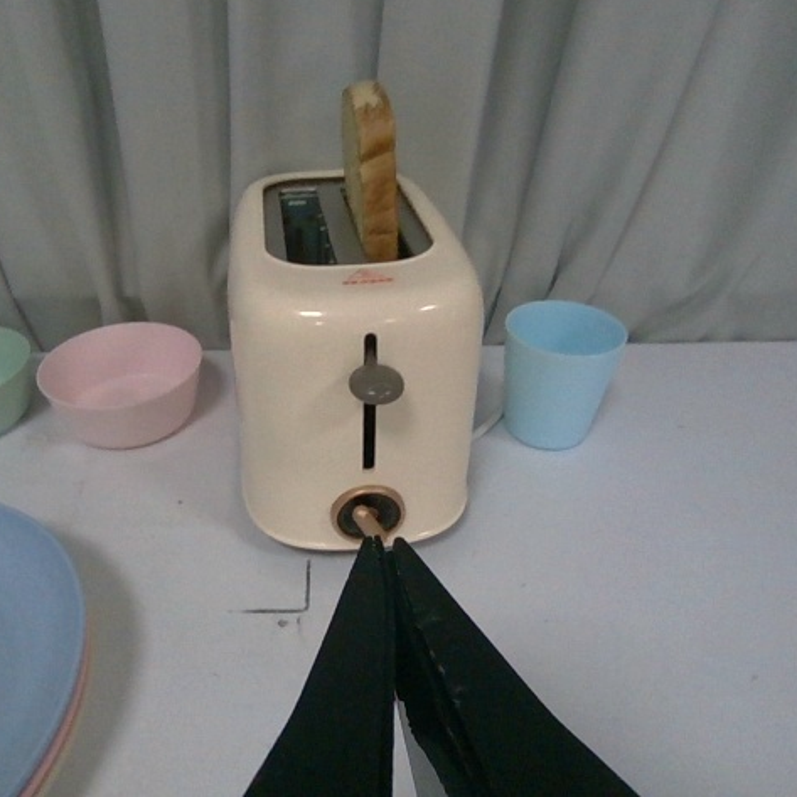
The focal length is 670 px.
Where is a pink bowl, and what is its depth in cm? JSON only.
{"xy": [120, 383], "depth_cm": 53.3}
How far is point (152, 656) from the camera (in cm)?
33.2
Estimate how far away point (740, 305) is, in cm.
54.4
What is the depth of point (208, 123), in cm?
44.9
